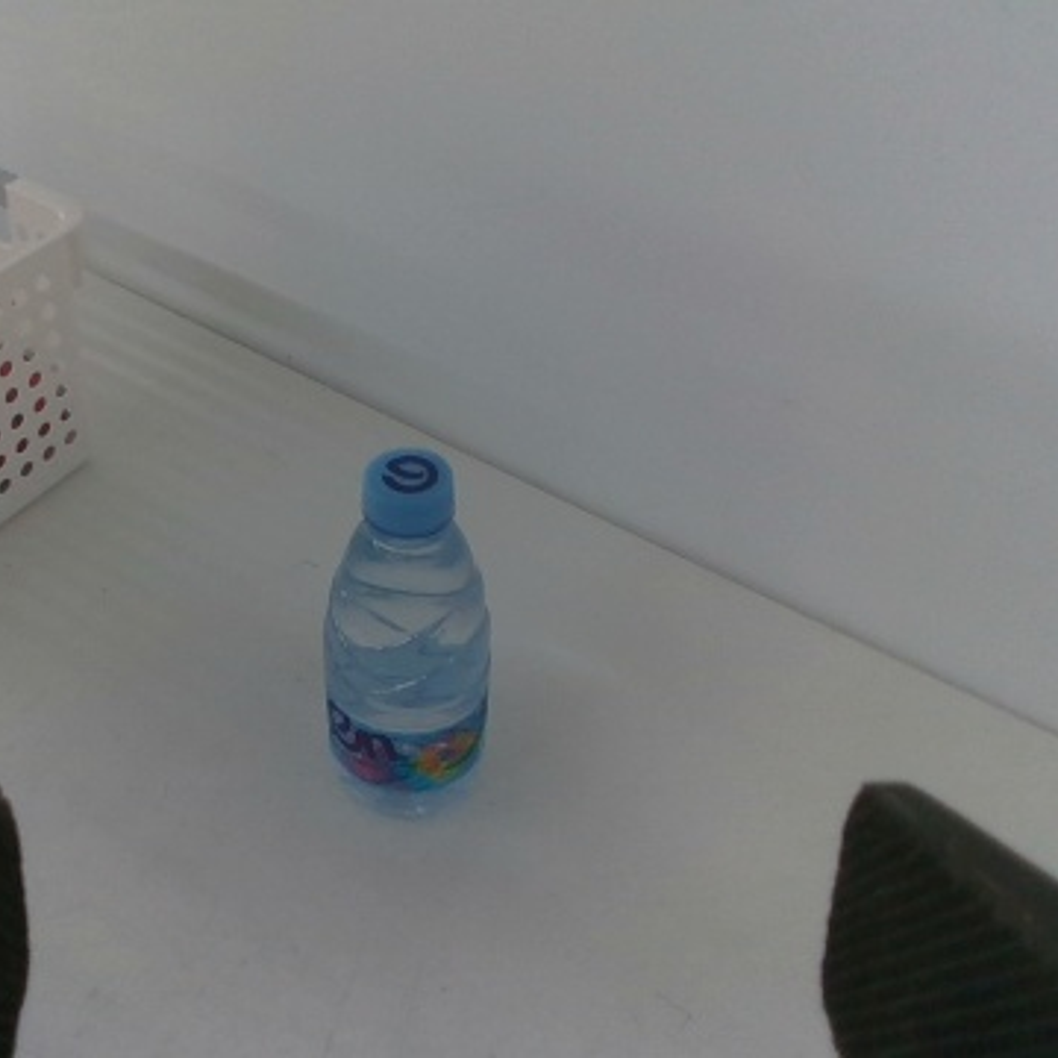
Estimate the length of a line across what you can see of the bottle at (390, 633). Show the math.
Physical span ≈ 6.1 cm
Endpoints: (324, 633), (489, 633)
Apparent span = 489 - 324 = 165 px
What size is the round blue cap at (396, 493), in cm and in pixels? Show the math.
Physical span ≈ 3.1 cm
Endpoints: (362, 493), (454, 493)
Apparent span = 454 - 362 = 92 px
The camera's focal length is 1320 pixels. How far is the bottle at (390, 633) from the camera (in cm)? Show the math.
Depth = focal length × physical span / apparent span = 1320 × 6.1 / 165 = 48.8 cm
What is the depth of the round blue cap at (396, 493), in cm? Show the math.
Depth = focal length × physical span / apparent span = 1320 × 3.1 / 92 = 44.5 cm
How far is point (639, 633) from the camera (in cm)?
62.9
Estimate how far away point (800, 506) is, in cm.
60.4
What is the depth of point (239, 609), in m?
0.637
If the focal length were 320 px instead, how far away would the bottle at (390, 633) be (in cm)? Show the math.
Depth = focal length × physical span / apparent span = 320 × 6.1 / 165 = 11.8 cm
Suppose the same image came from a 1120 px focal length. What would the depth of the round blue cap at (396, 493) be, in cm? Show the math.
Depth = focal length × physical span / apparent span = 1120 × 3.1 / 92 = 37.7 cm
